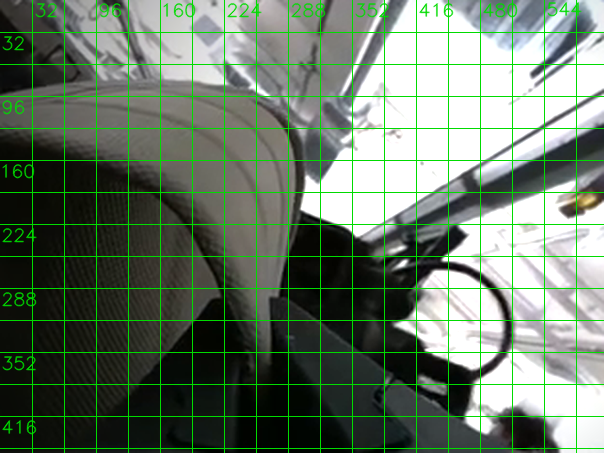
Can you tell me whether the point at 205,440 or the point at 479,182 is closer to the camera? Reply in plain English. The point at 205,440 is closer.
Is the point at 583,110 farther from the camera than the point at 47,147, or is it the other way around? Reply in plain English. Looks like the point at 583,110.
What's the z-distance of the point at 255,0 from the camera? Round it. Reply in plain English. It's roughly 4.6 m from the lens.
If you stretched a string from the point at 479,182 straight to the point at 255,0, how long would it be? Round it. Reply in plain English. Roughly 2.8 m in a straight line.
